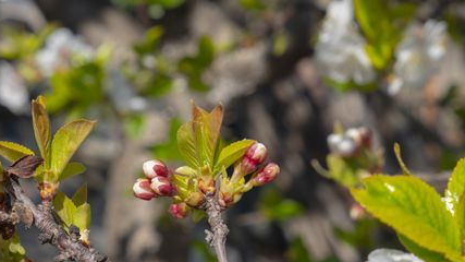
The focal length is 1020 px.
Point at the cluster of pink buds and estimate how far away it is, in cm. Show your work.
Position in the image: (245, 169)
Edge pixels: (220, 204), (267, 150)
Span in the image = √((267 − 220)² + (204 − 150)²) = 72 px
Actual span ≈ 2.2 cm
Distance = focal length × actual span / span in the image = 1020 × 2.2 / 72 = 31.2 cm
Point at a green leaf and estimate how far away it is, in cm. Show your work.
Position in the image: (411, 211)
Edge pixels: (364, 180), (459, 242)
Span in the image = √((459 − 364)² + (242 − 180)²) = 113 px
Actual span ≈ 2.9 cm
Distance = focal length × actual span / span in the image = 1020 × 2.9 / 113 = 26.2 cm
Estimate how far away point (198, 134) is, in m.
0.303
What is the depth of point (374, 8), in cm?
46.5
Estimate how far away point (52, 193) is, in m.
0.300
